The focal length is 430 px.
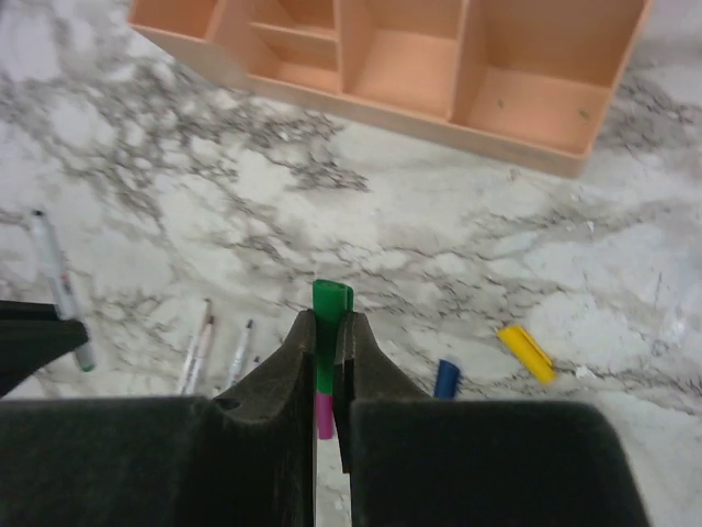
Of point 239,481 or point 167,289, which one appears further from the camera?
point 167,289

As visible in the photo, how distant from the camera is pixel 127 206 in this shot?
0.418 m

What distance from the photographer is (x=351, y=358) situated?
0.323 feet

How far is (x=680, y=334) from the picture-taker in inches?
9.67

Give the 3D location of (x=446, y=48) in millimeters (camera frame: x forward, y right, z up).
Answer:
(285, 62, 144)

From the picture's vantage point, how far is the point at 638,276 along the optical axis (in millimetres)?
256

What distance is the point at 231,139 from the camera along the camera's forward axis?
1.239 feet

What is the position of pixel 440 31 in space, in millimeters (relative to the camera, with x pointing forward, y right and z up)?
(279, 57, 152)

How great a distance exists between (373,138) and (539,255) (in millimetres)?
146

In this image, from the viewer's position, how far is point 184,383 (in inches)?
14.69

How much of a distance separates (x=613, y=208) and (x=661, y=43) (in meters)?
0.105

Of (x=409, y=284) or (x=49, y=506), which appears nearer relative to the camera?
(x=49, y=506)

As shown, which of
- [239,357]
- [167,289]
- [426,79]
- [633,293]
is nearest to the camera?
[633,293]

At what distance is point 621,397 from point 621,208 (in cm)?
11.4

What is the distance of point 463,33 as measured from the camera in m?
0.230

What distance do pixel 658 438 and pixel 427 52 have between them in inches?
10.93

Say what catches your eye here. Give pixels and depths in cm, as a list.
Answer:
- green cap [330,299]: 13.9 cm

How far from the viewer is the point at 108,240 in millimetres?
424
